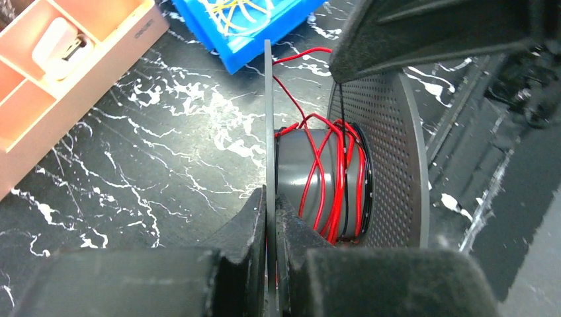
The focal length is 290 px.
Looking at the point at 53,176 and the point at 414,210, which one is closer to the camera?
the point at 414,210

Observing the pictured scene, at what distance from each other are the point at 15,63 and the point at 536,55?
0.589m

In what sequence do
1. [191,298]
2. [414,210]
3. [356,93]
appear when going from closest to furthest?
[191,298] < [414,210] < [356,93]

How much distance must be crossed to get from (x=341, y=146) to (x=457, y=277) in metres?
0.147

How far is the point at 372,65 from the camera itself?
137mm

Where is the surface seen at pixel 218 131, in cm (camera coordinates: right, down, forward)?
(-6.8, -3.7, 34.6)

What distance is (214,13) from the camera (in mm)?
374

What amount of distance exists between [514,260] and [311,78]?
288 millimetres

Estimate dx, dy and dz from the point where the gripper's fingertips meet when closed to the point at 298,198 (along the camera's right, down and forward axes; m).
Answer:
(0.016, 0.005, 0.022)

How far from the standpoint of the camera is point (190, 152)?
1.127 ft

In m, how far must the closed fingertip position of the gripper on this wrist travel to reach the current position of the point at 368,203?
0.061

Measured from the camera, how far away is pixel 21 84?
0.314 metres

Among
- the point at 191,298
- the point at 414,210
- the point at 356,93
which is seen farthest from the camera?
the point at 356,93

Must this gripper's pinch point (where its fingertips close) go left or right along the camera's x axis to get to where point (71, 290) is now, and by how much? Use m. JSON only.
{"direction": "left", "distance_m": 0.020}

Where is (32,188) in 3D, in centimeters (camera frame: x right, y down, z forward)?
(-30.5, 3.4, 35.4)

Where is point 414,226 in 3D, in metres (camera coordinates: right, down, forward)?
(0.060, 0.028, 0.123)

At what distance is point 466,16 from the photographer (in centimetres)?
10.9

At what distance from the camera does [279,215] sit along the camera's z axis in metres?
0.106

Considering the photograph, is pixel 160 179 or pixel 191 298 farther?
pixel 160 179

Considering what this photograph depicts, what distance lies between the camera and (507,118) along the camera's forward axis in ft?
1.038

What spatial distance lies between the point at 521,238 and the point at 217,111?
358 mm

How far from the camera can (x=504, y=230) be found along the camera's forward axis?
29.1cm

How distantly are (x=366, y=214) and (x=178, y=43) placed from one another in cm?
33.6

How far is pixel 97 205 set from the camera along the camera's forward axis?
34.0cm

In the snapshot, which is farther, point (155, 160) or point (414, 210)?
point (155, 160)

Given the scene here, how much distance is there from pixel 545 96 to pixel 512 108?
0.112 ft

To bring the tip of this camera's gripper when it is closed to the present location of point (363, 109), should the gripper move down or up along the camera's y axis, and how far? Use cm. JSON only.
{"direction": "up", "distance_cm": 5.0}
